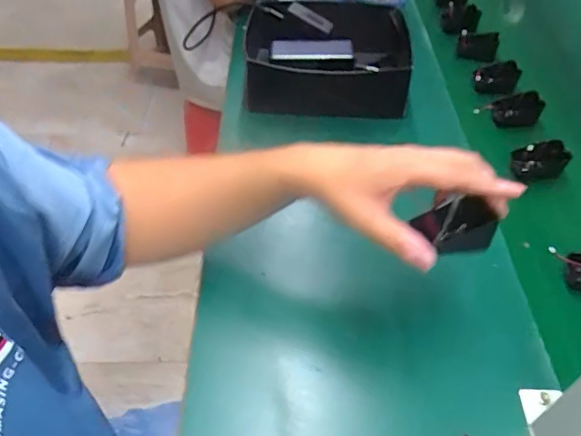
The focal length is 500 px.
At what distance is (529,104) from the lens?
68.6cm

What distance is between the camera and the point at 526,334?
0.50m

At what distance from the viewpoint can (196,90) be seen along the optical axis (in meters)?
1.01

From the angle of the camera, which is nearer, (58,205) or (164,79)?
(58,205)

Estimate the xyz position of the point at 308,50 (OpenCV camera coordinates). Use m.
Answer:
(0.025, -0.234, 0.693)

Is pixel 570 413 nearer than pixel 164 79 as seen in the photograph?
Yes

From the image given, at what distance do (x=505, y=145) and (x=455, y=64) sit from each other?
0.16 metres

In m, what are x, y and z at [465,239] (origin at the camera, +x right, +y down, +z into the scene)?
(0.145, 0.018, 0.404)

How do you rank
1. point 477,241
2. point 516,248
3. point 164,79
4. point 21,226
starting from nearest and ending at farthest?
point 21,226, point 477,241, point 516,248, point 164,79

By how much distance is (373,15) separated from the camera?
0.70 metres

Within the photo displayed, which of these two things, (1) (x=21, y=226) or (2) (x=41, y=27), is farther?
(2) (x=41, y=27)

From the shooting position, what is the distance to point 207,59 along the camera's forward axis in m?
0.94

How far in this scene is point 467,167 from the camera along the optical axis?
37.8 centimetres

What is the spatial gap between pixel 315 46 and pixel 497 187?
0.40 m

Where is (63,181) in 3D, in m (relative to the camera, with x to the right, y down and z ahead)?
(-0.173, -0.028, 0.383)

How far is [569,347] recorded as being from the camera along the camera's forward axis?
584 mm

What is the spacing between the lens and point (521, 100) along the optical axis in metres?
0.69

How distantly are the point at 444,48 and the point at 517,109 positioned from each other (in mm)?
152

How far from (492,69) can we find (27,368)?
72.0cm

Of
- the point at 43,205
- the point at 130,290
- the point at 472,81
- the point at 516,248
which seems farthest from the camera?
the point at 130,290

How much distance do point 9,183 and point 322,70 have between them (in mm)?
445

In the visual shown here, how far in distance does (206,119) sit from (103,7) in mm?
733

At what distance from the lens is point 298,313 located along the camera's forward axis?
51.7 cm
